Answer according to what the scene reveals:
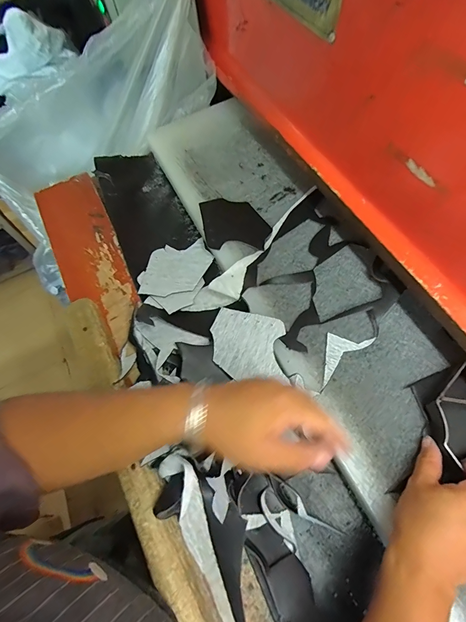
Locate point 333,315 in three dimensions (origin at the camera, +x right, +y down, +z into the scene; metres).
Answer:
(0.141, 0.007, 0.452)

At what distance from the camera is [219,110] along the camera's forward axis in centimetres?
66.0

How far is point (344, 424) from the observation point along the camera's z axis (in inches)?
15.43

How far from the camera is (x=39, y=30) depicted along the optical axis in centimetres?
110.7

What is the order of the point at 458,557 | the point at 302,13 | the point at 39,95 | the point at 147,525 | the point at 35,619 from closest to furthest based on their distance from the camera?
the point at 35,619, the point at 458,557, the point at 147,525, the point at 302,13, the point at 39,95

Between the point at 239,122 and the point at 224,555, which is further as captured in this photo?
the point at 239,122

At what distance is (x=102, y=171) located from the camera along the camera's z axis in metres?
0.608

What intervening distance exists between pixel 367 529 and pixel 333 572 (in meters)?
0.059

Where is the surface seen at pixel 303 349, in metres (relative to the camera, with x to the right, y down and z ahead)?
(0.095, 0.052, 0.437)

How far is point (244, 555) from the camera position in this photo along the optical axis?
0.358m

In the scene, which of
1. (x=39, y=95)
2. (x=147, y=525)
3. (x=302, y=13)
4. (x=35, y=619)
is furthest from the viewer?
(x=39, y=95)

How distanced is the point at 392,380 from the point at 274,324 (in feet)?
0.541

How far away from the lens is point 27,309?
1499 millimetres

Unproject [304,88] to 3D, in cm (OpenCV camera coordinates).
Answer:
(10.2, -31.6, 45.8)

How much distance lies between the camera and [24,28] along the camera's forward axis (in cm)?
102.3

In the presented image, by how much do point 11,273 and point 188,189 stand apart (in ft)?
4.653

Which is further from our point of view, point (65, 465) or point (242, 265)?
point (242, 265)

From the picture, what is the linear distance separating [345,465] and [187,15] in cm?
73.4

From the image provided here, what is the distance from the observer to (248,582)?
34.8cm

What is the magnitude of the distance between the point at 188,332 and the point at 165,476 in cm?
19.1

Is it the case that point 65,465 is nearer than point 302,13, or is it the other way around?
point 65,465

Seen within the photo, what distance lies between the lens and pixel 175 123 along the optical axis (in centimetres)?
67.0

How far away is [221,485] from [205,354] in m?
0.160
